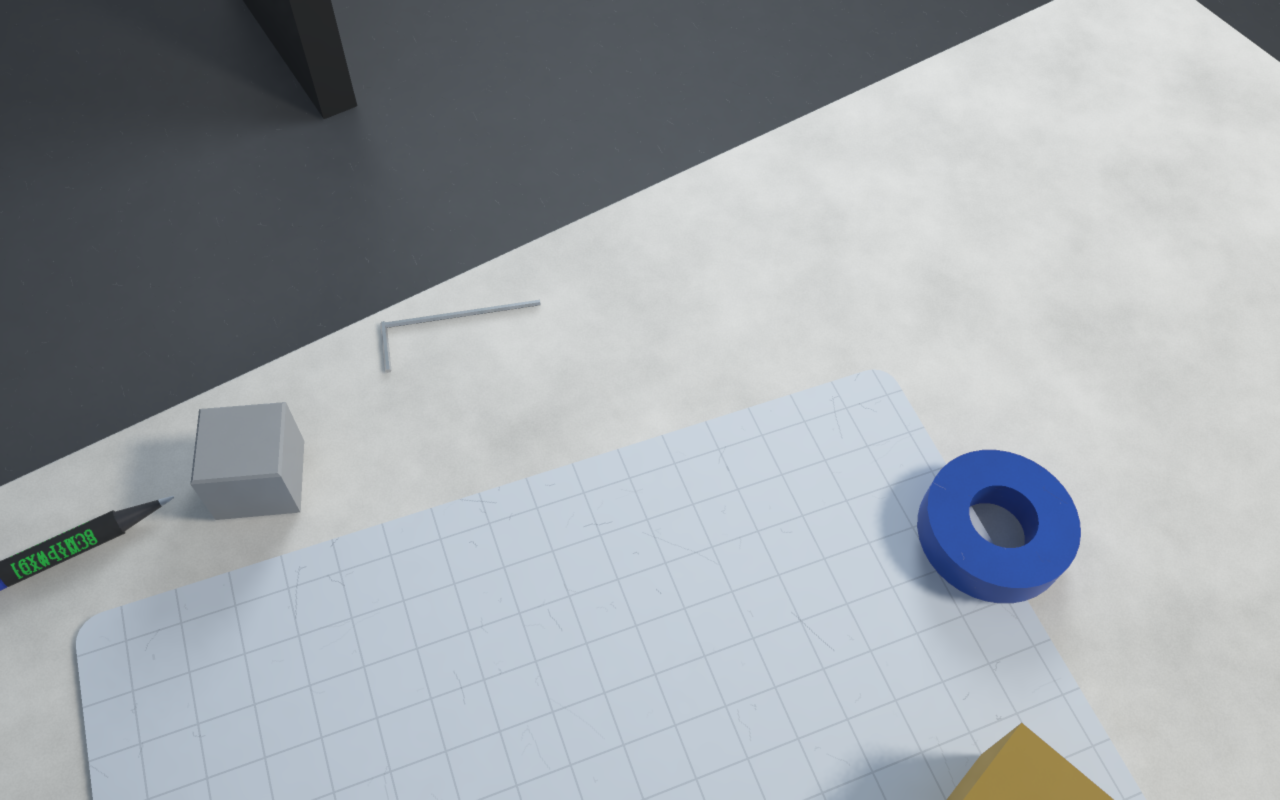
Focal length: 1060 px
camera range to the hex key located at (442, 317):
0.563 m.
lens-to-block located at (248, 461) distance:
0.473 m.
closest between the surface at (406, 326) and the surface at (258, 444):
The surface at (258, 444).
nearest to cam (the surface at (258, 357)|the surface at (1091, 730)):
The surface at (1091, 730).
